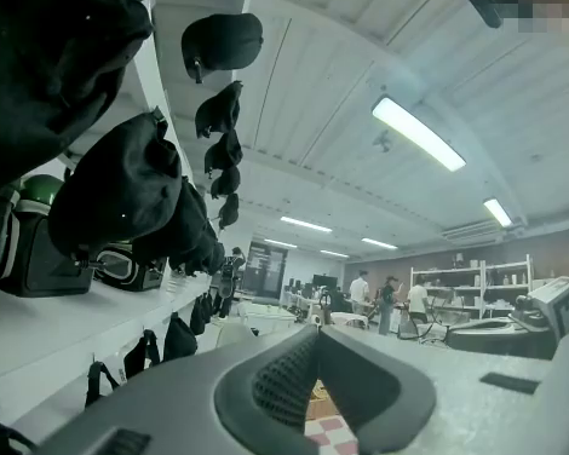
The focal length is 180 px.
Q1. Tell me the distance between the spot at <386, 186> and the spot at <245, 149>.
Options: 1.31 meters | 0.75 meters | 2.26 meters
A1. 2.26 meters

Q2. Tell me the distance between the spot at <233, 258> and the spot at <458, 305>.
Options: 5.29 meters | 2.70 meters | 0.70 meters | 1.38 meters
A2. 5.29 meters

Q3. Tell me the distance between the spot at <430, 212> and the spot at <214, 291>.
Options: 24.01 meters | 2.42 meters | 11.18 meters | 5.21 meters
A3. 5.21 meters

